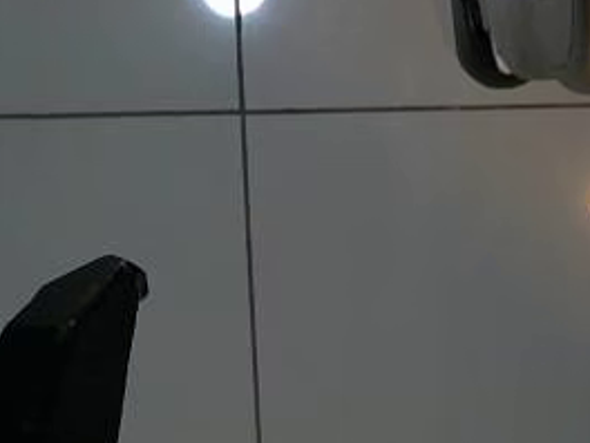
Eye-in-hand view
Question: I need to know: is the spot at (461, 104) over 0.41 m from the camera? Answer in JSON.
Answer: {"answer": true}

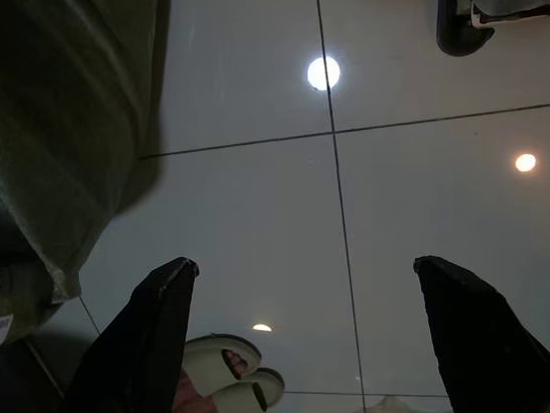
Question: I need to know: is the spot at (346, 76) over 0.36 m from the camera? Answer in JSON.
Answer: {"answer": true}

